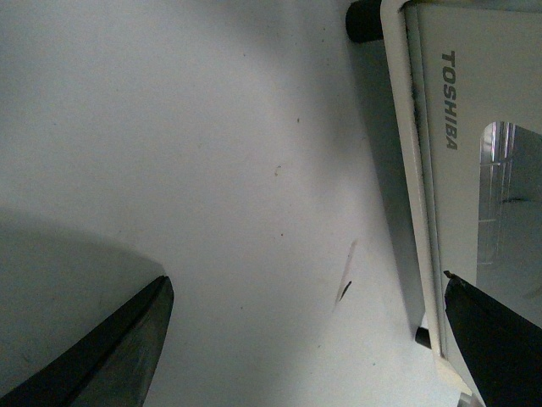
Check the photo: how much farther is the spot at (235, 378) than the spot at (460, 25)?
Around 0.027 m.
Find the depth of the spot at (516, 340).
Around 0.073 m.
How far is it from the spot at (235, 378) over to the spot at (460, 25)?
Around 0.142 m.
Give the depth of the spot at (472, 17) relative to the camera.
Around 0.097 m.
